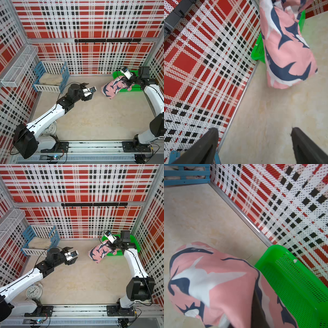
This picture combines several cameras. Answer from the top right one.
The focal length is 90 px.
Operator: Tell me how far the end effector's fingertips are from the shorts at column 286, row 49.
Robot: Approximately 8.0in.
